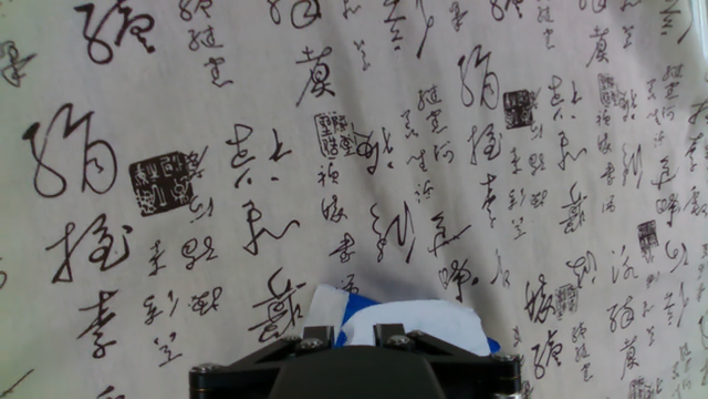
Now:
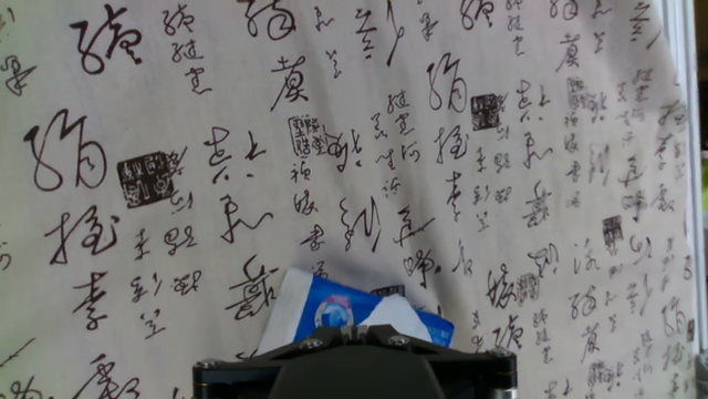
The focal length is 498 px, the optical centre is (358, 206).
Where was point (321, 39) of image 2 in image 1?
[348, 27]
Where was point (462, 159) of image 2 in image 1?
[496, 160]
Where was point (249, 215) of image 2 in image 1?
[274, 223]
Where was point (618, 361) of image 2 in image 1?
[658, 377]
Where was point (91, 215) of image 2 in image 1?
[99, 225]
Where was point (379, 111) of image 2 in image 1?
[410, 108]
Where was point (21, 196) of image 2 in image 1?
[18, 203]
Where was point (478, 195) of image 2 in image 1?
[513, 199]
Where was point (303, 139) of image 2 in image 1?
[330, 138]
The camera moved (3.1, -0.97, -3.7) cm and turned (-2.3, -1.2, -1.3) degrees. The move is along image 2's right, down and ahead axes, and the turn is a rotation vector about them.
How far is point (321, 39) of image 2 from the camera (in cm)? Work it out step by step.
In image 1: (348, 27)
Lens distortion: small
Corrected for the turn = (348, 27) rotated by (2.3, 1.2, 1.3) degrees = (363, 4)
Shift in x = 363 - 321 = 42 px
Pixels from centre = 363 - 358 = 5 px
Depth = (focal length * move right - pixels from centre * move ahead) / shift = (498 * 3.1 - 5 * (-3.7)) / 42 = (1543.8 - (-18.5)) / 42 = 1562.3 / 42 = 37.2 cm
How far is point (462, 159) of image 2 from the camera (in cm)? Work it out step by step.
In image 1: (496, 160)
Lens distortion: small
Corrected for the turn = (496, 160) rotated by (2.3, 1.2, 1.3) degrees = (509, 143)
Shift in x = 509 - 462 = 47 px
Pixels from centre = 509 - 358 = 151 px
Depth = (focal length * move right - pixels from centre * move ahead) / shift = (498 * 3.1 - 151 * (-3.7)) / 47 = (1543.8 - (-558.7)) / 47 = 2102.5 / 47 = 44.7 cm
